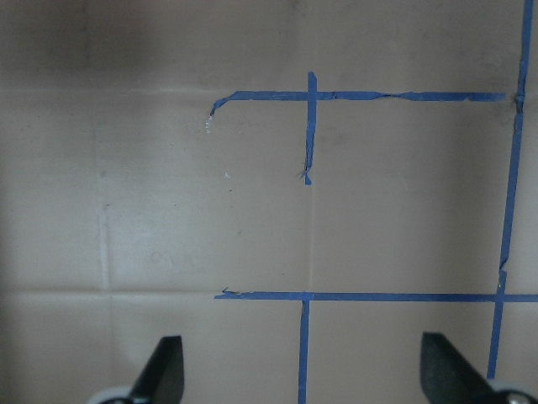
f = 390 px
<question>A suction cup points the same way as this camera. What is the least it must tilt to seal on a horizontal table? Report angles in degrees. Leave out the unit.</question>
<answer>9</answer>
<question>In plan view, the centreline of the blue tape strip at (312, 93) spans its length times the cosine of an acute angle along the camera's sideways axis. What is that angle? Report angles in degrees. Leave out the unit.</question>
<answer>88</answer>
